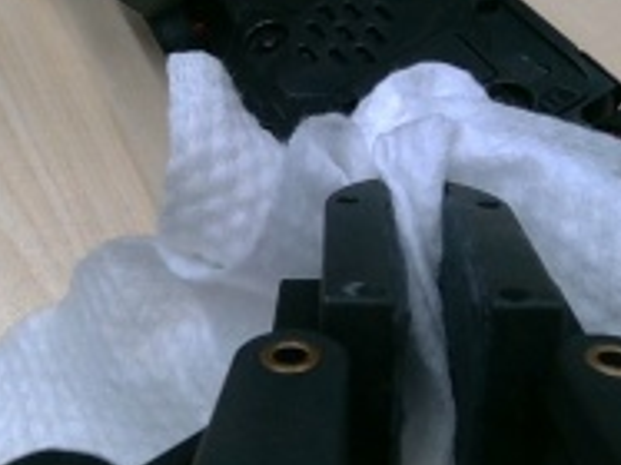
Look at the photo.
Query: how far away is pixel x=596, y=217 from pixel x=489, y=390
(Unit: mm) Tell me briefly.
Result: Measured point to point, pixel x=489, y=390 and pixel x=596, y=217 are 45 millimeters apart.
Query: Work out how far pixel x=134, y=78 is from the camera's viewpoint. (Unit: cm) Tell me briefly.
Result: The distance between the lens and pixel x=134, y=78 is 18.0 centimeters.
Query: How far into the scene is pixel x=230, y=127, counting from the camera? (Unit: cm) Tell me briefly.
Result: The camera sees pixel x=230, y=127 at a depth of 12.2 centimeters.
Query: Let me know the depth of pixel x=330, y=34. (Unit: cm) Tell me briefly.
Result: The distance between the lens and pixel x=330, y=34 is 16.6 centimeters.
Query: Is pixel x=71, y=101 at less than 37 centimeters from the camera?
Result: Yes
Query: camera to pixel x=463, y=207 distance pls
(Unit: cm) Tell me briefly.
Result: Measured from the camera, pixel x=463, y=207 is 9.4 centimeters away.
